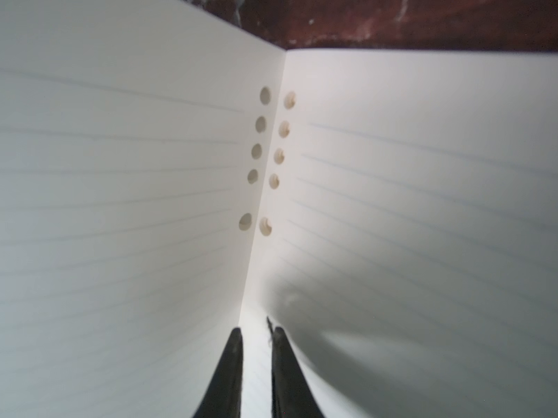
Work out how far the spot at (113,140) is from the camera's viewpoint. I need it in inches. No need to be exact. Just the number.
2
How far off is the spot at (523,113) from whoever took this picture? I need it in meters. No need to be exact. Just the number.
0.06
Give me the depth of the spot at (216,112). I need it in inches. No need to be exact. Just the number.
3
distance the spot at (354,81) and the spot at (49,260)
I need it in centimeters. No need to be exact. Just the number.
10
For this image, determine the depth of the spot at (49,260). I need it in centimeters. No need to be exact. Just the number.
6
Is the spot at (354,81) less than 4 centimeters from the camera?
No.
